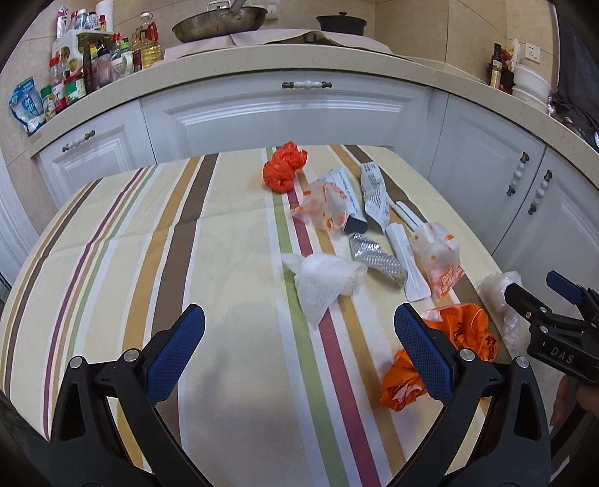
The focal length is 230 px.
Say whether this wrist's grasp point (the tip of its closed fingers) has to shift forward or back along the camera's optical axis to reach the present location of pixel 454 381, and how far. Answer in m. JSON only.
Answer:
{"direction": "back", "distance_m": 0.075}

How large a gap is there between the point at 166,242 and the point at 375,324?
0.782 feet

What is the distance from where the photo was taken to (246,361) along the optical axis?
0.152 m

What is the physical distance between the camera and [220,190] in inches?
12.51

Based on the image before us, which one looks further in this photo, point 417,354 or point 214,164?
point 214,164

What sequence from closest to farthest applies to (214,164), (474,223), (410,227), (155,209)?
(410,227) → (155,209) → (214,164) → (474,223)

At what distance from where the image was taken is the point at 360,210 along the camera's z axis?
0.808ft

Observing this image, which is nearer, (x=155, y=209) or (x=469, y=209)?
(x=155, y=209)

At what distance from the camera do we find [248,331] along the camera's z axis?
170 millimetres

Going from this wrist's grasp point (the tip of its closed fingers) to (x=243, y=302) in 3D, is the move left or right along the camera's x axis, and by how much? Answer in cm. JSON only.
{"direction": "left", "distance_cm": 4.9}

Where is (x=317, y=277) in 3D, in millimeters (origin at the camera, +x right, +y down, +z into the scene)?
(13, 26, 173)

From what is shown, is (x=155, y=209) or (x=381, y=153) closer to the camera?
(x=155, y=209)

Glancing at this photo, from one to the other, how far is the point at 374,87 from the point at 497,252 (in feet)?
1.822

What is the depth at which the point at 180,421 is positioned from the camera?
11.1 cm

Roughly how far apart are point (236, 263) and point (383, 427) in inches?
7.60

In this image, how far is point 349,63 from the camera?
1.380 feet

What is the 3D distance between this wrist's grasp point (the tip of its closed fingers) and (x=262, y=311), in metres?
0.065

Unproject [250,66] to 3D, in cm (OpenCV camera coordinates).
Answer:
(-10.7, -37.5, 38.3)

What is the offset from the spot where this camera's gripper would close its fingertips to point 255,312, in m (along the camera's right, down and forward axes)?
(-0.037, 0.023, 0.052)

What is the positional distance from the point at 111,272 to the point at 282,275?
0.681 feet

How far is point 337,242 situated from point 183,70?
0.471 metres

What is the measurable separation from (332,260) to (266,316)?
0.228ft

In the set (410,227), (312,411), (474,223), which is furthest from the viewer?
(474,223)

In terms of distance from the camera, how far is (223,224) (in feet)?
0.853

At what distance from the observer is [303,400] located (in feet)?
0.432

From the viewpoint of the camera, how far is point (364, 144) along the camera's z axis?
24.32 inches

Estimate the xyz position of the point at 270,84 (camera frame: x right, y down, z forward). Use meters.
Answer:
(-0.069, -0.357, 0.435)
